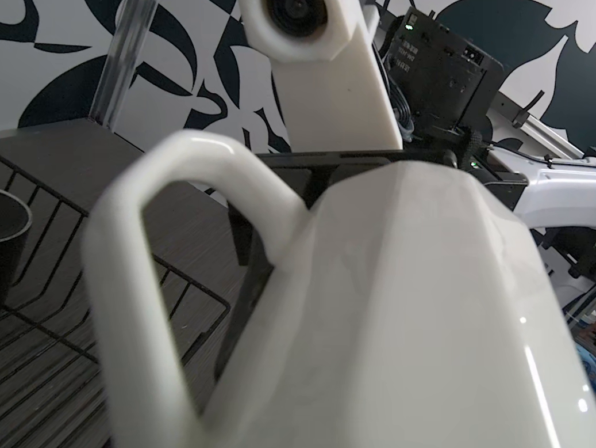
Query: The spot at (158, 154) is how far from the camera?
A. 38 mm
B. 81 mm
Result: B.
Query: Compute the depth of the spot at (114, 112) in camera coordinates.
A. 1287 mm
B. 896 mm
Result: B.
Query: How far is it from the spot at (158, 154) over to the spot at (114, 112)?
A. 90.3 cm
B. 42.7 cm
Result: A.
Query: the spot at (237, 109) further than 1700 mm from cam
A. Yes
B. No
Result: B.
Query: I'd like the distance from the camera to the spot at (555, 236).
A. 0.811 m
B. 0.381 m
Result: B.
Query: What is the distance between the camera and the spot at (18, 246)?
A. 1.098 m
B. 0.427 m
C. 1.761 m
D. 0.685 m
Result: B.
